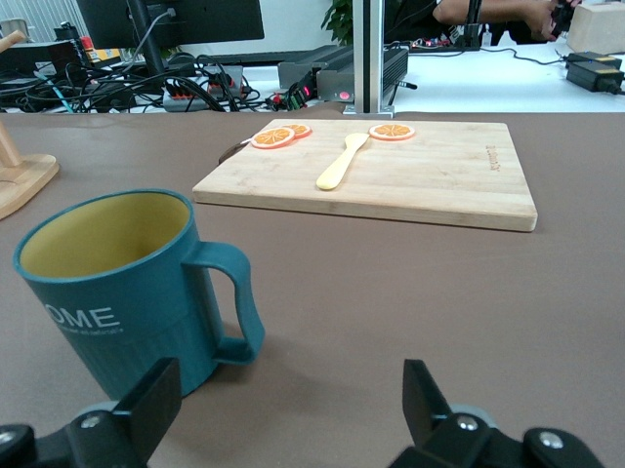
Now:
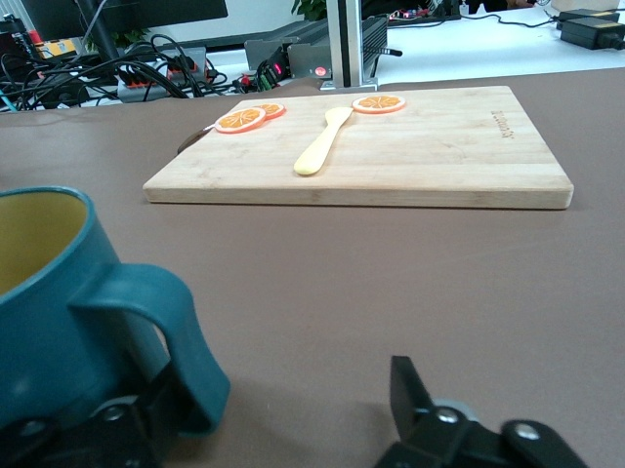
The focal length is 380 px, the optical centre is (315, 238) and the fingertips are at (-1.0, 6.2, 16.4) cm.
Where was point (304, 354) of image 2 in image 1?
[316, 323]
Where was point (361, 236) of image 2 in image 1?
[366, 241]
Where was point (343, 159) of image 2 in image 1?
[357, 178]
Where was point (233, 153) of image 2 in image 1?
[267, 166]
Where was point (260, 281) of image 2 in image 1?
[285, 269]
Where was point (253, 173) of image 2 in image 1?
[283, 184]
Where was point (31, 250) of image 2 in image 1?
[137, 233]
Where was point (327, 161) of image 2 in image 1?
[344, 179]
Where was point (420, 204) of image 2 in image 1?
[415, 219]
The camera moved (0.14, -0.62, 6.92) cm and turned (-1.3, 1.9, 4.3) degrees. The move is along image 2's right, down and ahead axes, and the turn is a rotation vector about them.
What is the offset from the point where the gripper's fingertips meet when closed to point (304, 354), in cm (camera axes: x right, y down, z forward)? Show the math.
In image 1: (316, 323)
Lens distortion: small
Without the rotation = (316, 323) rotated by (1.3, -1.9, -4.3) degrees = (309, 314)
Parallax in y = 314 - 354 = -40 px
Pixels from centre = 314 - 238 = 76 px
Depth = (focal length * move down - pixels from centre * move ahead) / parallax = (380 * (-0.62) - 76 * 6.92) / (-40) = (-235.6 - 525.92) / (-40) = -761.52 / (-40) = 19.0 cm
Right of the camera = (x - centre x) * depth / focal length = (304 - 315) * 19.0 / 380 = -0.6 cm
Down from the camera = (y - centre y) * depth / focal length = (354 - 238) * 19.0 / 380 = 5.8 cm
Offset = (right, down, depth) - fingertips = (-0.6, 5.8, 19.0) - (-1.0, 6.2, 16.4) = (0.4, -0.4, 2.6) cm
Would closing now pinch that exact spot? no
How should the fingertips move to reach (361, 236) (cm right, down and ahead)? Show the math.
In image 1: (366, 241)
Lens distortion: small
Without the rotation = (366, 241) rotated by (1.3, -1.9, -4.3) degrees = (353, 229)
Parallax in x = 353 - 361 = -8 px, too small to triangulate
Estimated depth ~ 25.7 cm
Right of the camera = (x - centre x) * depth / focal length = (361 - 315) * 25.7 / 380 = 3.1 cm
Down from the camera = (y - centre y) * depth / focal length = (236 - 238) * 25.7 / 380 = -0.1 cm
Offset = (right, down, depth) - fingertips = (3.1, -0.1, 25.7) - (-1.0, 6.2, 16.4) = (4.1, -6.3, 9.3) cm
Would closing now pinch that exact spot? no
